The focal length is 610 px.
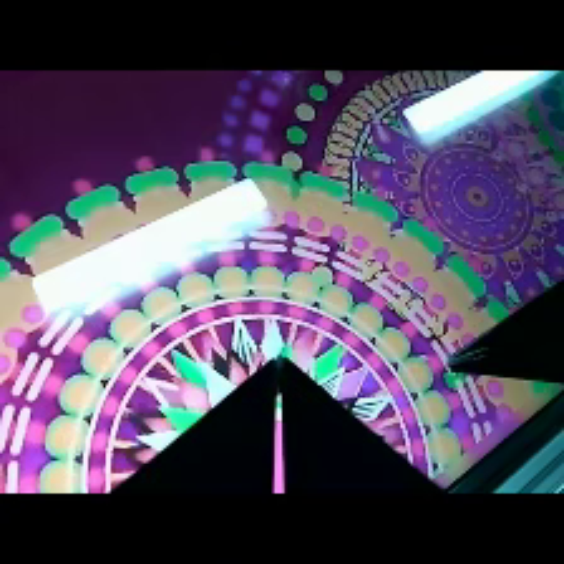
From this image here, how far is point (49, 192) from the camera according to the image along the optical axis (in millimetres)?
547

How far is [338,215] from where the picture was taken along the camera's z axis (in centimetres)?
60.8

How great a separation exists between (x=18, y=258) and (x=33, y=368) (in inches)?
3.89

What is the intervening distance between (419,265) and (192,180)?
0.791 ft

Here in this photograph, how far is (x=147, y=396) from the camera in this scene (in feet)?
1.68

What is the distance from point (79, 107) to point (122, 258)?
0.16m

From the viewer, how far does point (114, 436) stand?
1.630ft

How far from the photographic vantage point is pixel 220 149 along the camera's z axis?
601 mm

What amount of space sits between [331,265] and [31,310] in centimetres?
27.6

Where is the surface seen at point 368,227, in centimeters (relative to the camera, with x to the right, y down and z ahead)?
(10.7, -6.5, 61.1)

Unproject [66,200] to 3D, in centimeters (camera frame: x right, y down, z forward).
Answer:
(-17.8, -8.3, 54.9)

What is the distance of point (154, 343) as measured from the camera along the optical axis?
1.732 ft

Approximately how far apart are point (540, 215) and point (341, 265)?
0.25 meters

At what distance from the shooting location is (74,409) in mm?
502

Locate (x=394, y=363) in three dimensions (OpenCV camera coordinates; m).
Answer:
(0.123, 0.068, 0.569)

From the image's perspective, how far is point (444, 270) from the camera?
24.19 inches

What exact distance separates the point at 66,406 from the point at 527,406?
0.43 m

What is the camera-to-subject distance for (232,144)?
0.61 m
